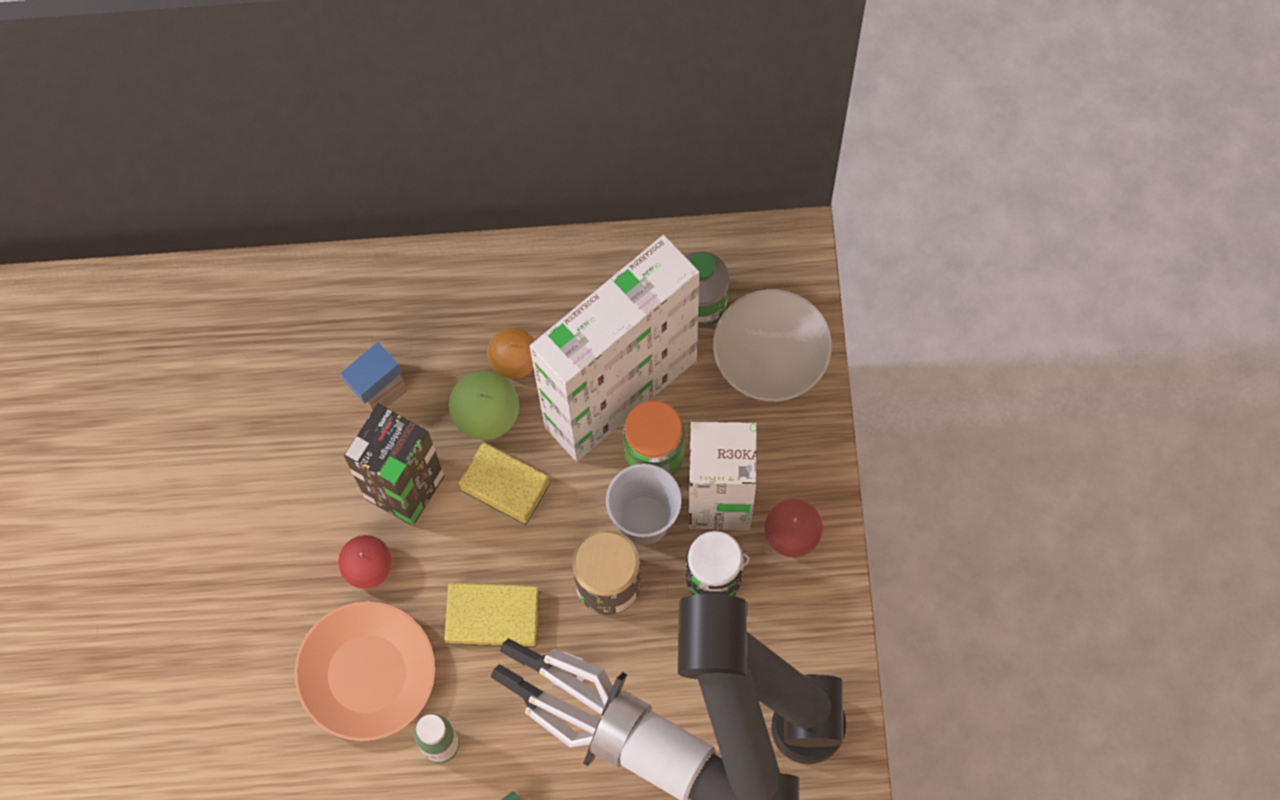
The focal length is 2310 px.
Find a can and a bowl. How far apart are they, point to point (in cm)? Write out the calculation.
Can: pixel (606, 572), depth ≈ 253.2 cm
Bowl: pixel (772, 345), depth ≈ 271.9 cm
Offset in the image plane ≈ 31.9 cm
Depth offset = 271.9 - 253.2 = 18.7 cm
Distance = sqrt(offset in the image plane^2 + depth offset^2) = sqrt(31.9^2 + 18.7^2) = 37.0 cm
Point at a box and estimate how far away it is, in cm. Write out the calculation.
Location: (722, 475)
Edge pixels: (690, 475), (755, 476)
Apparent size = sqrt((755 - 690)^2 + (476 - 475)^2) = 65 px
Real size ≈ 7.0 cm
Depth = focal length * real size / apparent size = 2310 * 7.0 / 65 = 248.8 cm
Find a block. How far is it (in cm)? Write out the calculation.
Location: (371, 372)
Edge pixels: (351, 389), (390, 356)
Apparent size = sqrt((390 - 351)^2 + (389 - 356)^2) = 51 px
Real size ≈ 5.8 cm
Depth = focal length * real size / apparent size = 2310 * 5.8 / 51 = 262.7 cm
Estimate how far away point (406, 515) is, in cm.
261.9
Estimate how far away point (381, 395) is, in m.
2.66
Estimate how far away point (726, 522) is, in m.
2.62
